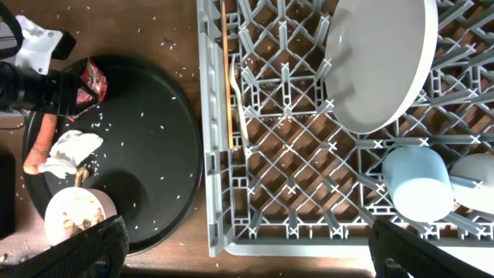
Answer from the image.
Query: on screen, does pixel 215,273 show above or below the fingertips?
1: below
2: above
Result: 1
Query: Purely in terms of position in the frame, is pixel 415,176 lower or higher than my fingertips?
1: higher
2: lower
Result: 1
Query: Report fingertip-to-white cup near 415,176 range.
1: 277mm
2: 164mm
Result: 1
